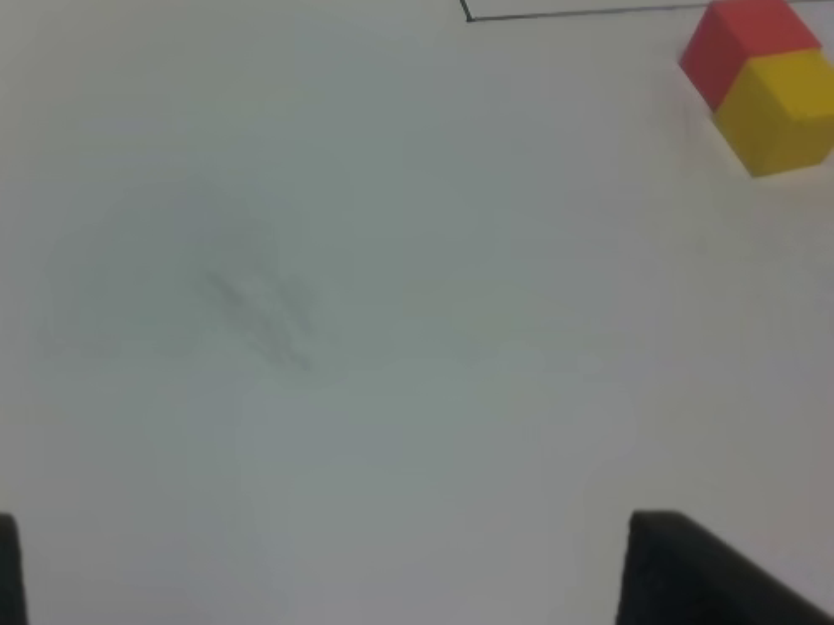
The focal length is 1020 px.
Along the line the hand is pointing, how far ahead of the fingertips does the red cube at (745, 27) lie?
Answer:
0.344 m
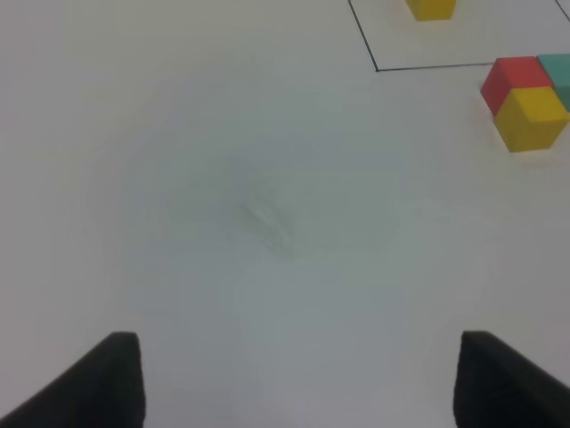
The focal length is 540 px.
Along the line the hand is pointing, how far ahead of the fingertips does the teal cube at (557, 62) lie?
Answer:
0.357 m
